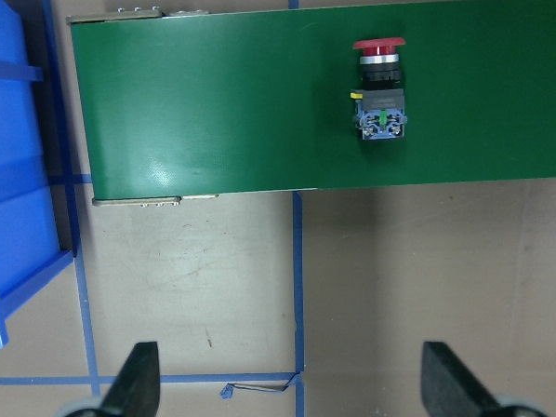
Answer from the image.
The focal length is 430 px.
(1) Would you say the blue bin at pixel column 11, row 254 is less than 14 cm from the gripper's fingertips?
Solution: No.
